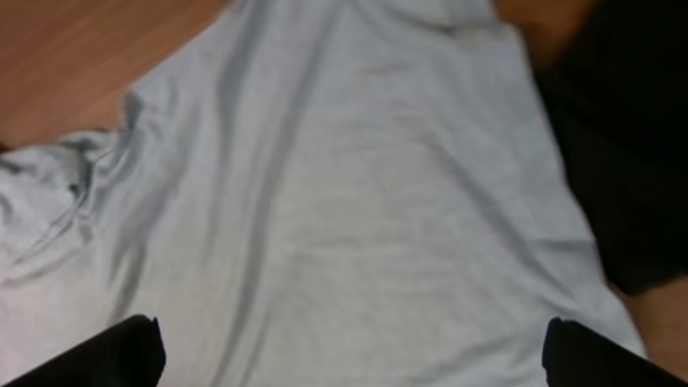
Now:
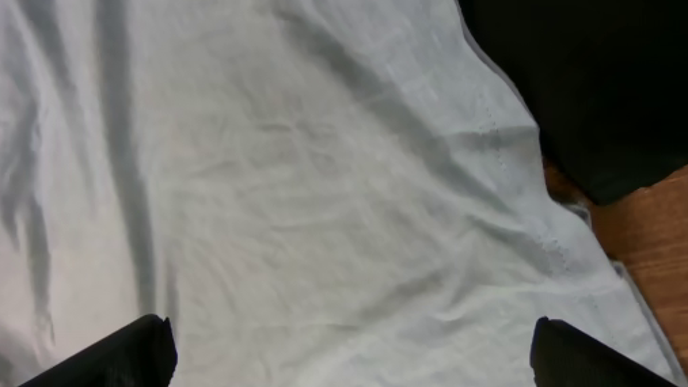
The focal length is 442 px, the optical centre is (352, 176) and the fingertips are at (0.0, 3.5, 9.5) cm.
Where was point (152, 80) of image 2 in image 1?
[306, 169]
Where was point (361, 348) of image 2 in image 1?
out of view
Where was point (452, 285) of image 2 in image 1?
[517, 348]
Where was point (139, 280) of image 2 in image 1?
[233, 326]
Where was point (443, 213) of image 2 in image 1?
[519, 293]
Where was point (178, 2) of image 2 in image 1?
[347, 123]
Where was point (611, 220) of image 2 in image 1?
[638, 307]
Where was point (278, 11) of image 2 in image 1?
[425, 142]
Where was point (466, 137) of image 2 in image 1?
[545, 243]
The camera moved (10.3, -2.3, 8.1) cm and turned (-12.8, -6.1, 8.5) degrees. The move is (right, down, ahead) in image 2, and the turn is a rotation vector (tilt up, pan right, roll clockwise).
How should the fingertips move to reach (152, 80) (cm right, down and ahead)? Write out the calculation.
Match in image 1: (306, 169)
Lens distortion: small
With the camera's turn undone = (306, 169) rotated by (12.8, 6.1, -8.5) degrees = (345, 72)
Disparity in x = 345 - 152 = 193 px
Pixels from centre = 345 - 352 = -7 px
Depth = (focal length * move right - pixels from centre * move ahead) / disparity = (442 * 10.3 - (-7) * 8.1) / 193 = (4552.6 - (-56.7)) / 193 = 4609.3 / 193 = 23.9 cm
Right of the camera = (x - centre x) * depth / focal length = (152 - 352) * 23.9 / 442 = -10.8 cm
Down from the camera = (y - centre y) * depth / focal length = (80 - 176) * 23.9 / 442 = -5.2 cm
Offset = (right, down, depth) - fingertips = (-10.8, -5.2, 23.9) - (0.0, 3.5, 9.5) = (-10.8, -8.7, 14.4) cm
Would closing now pinch that exact spot? no
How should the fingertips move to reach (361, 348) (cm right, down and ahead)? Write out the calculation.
Match in image 1: out of view, so can't triangulate
Depth: about 24.9 cm
Right of the camera = (x - centre x) * depth / focal length = (361 - 352) * 24.9 / 442 = 0.5 cm
Down from the camera = (y - centre y) * depth / focal length = (348 - 176) * 24.9 / 442 = 9.7 cm
Offset = (right, down, depth) - fingertips = (0.5, 9.7, 24.9) - (0.0, 3.5, 9.5) = (0.5, 6.2, 15.4) cm
Would closing now pinch that exact spot? no
